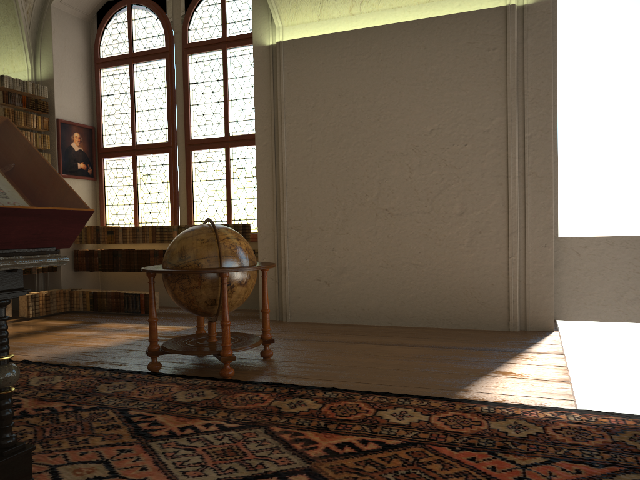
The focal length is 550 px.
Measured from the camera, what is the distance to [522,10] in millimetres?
6759

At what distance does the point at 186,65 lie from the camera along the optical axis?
374 inches

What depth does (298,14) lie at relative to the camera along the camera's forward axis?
768cm

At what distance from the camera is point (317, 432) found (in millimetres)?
3485

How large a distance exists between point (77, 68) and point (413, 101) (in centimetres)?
638

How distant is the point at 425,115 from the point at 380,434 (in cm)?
480

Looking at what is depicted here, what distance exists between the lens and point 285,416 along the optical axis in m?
3.80

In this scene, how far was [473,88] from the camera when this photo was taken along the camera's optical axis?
692 cm

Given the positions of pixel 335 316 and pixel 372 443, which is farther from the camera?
pixel 335 316

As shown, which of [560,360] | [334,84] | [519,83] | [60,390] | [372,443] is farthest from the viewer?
[334,84]

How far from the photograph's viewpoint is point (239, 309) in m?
9.33

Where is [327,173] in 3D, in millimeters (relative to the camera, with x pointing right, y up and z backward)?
(108, 1074, -7662)

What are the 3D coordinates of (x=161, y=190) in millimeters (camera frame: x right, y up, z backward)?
(-2815, 1069, -9847)

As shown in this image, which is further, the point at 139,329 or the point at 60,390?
the point at 139,329

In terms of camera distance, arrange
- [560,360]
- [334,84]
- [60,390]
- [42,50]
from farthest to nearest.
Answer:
[42,50] > [334,84] > [560,360] > [60,390]

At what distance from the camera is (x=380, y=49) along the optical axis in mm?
7322

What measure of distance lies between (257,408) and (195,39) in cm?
745

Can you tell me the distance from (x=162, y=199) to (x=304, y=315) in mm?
3732

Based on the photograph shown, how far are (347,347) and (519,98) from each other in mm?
3712

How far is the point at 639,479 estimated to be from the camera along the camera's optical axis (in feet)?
9.04

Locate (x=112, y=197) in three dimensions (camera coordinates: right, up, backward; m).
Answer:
(-3.84, 0.99, -10.25)

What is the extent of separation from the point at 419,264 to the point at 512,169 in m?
1.65

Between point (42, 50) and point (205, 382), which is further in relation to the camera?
point (42, 50)
